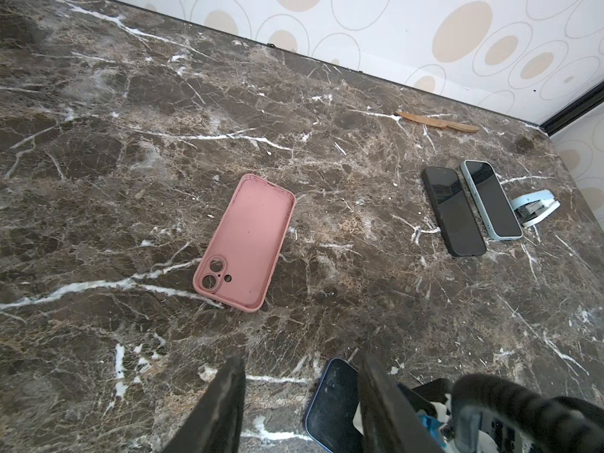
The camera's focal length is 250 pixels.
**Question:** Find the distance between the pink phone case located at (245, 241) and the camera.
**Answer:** 0.293 m

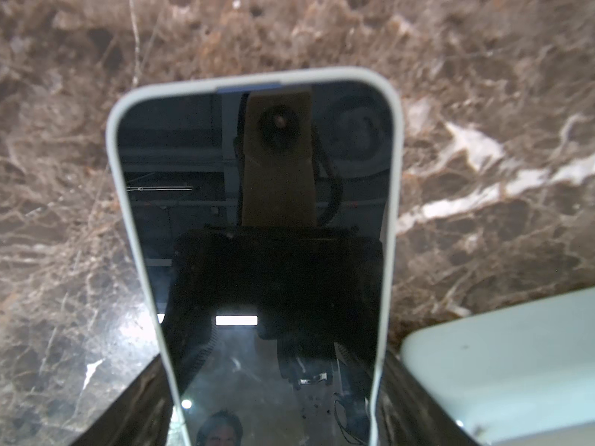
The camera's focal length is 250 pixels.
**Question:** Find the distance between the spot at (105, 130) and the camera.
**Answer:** 0.066 m

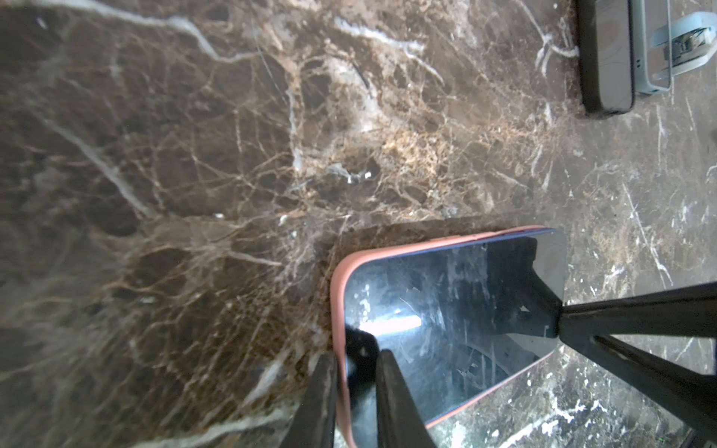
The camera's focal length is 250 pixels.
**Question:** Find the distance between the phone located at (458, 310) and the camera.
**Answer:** 0.113 m

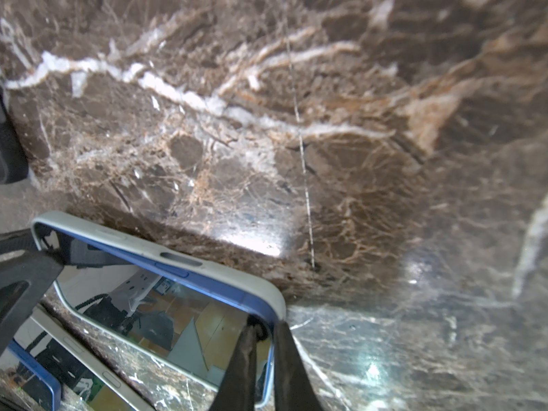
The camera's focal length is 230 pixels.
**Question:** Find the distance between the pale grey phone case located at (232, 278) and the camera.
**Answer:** 0.101 m

